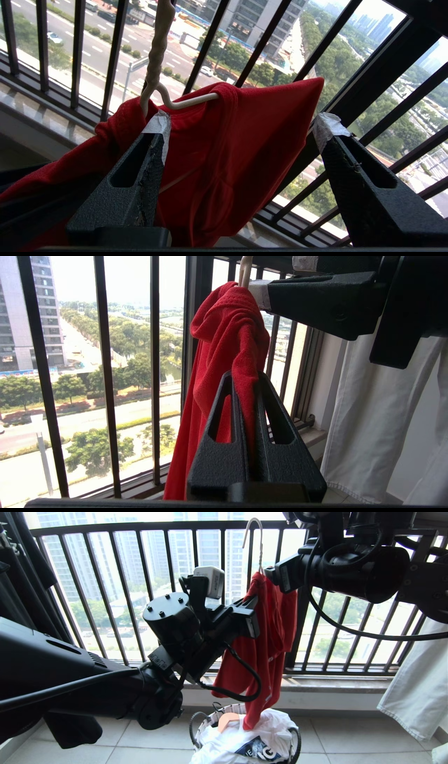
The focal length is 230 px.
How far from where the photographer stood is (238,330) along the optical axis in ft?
0.567
